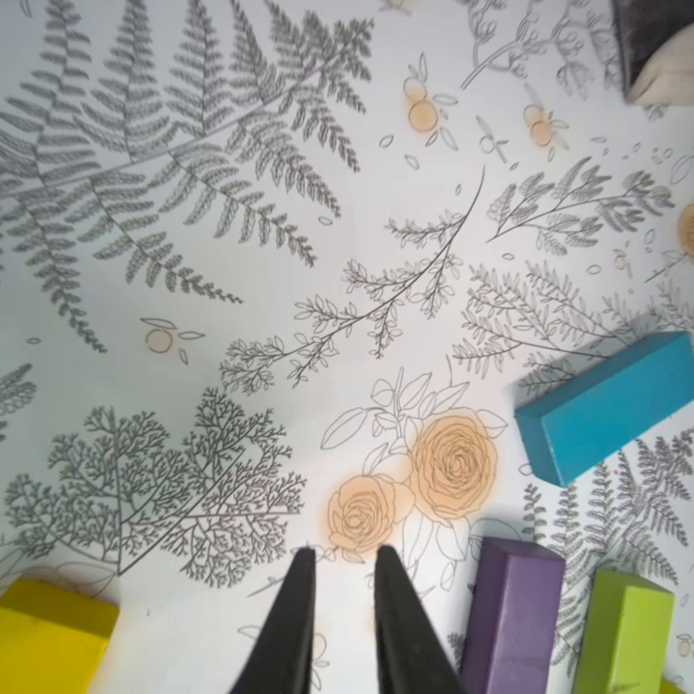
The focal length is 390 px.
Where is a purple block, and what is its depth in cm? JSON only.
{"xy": [513, 617], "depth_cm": 14.5}
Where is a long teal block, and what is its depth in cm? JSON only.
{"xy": [601, 410], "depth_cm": 15.9}
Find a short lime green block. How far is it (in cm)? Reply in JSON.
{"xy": [632, 603], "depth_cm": 16.2}
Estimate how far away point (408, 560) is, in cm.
14.8
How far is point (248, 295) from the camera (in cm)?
13.2
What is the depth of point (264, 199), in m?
0.13
